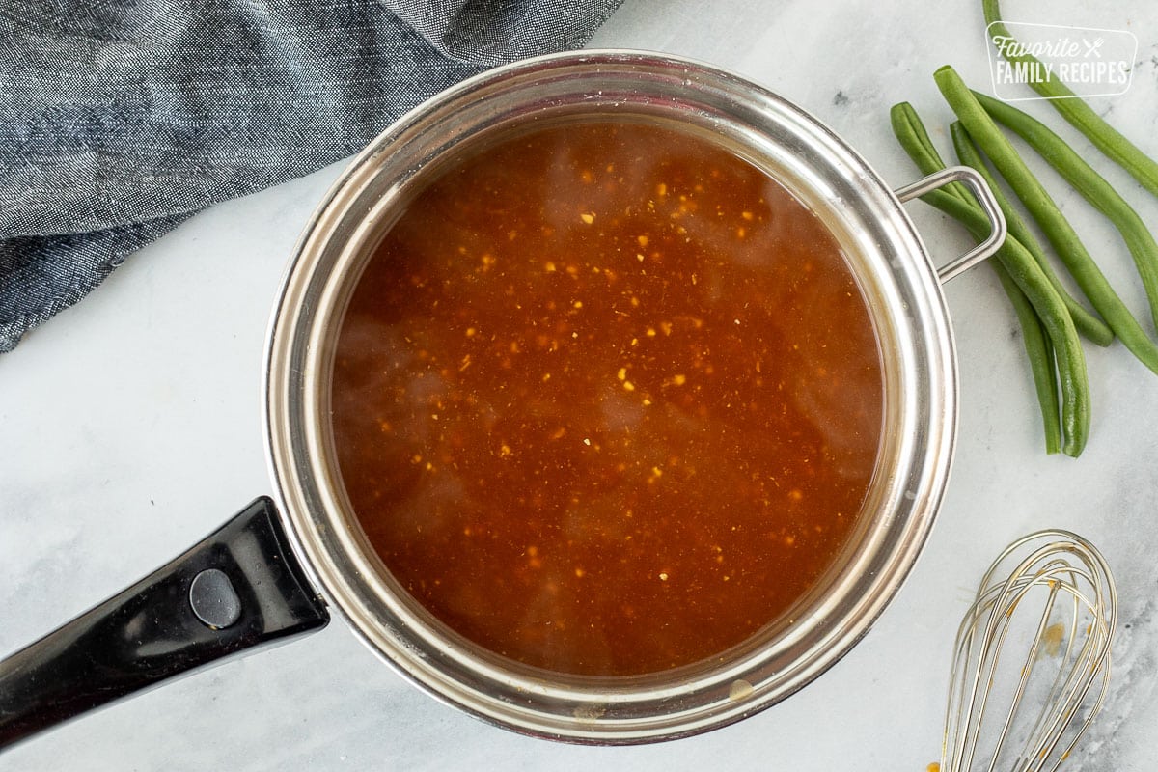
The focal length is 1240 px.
Measured from the camera, the farther of the green bean at (1025,294) and the ginger sauce in pan at (606,399) is the green bean.
In this image, the depth of the metal loop handle at (984,207) is roughly 0.380m.
Point (693,559) lies at roughly 0.365m from the camera.
Of point (491,97) and point (1116,494), the one nearer the lens is point (491,97).
Along the camera's viewing axis, point (732,359) is 0.360m out.
